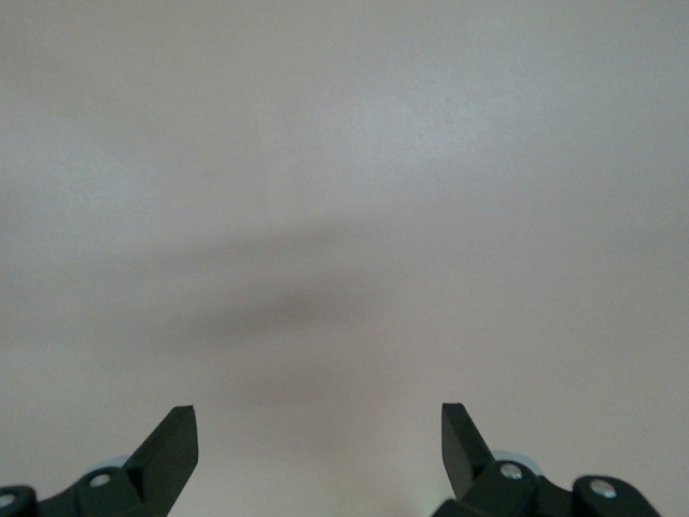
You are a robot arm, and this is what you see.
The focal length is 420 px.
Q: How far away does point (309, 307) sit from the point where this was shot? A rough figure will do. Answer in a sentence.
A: It's about 61cm away.
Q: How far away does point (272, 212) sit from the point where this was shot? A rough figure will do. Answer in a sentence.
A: It's about 58cm away.
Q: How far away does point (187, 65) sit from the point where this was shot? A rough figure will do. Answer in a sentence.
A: It's about 55cm away.
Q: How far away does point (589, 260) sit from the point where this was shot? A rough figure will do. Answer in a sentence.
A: It's about 58cm away.
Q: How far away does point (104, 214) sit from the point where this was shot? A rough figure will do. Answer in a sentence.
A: It's about 59cm away.
